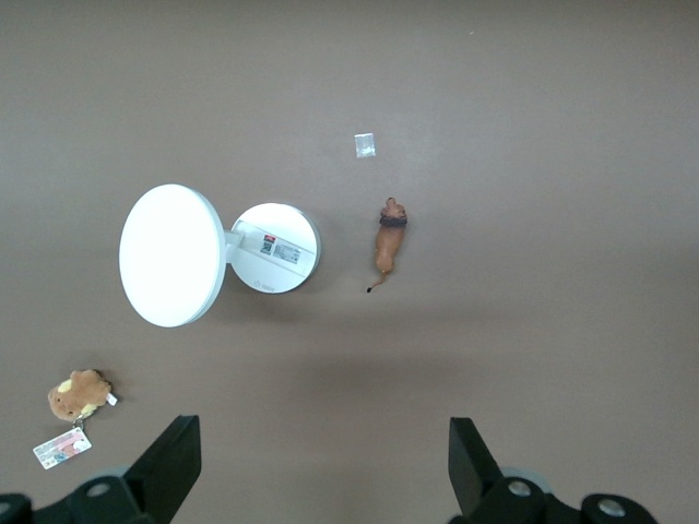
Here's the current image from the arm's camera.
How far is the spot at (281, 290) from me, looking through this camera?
Its depth is about 0.548 metres.
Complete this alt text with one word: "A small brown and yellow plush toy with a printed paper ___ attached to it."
tag
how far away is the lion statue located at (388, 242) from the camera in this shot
Close to 0.514 metres.
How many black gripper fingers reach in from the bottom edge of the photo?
There are two black gripper fingers.
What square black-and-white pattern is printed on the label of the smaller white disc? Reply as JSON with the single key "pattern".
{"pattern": "QR code"}
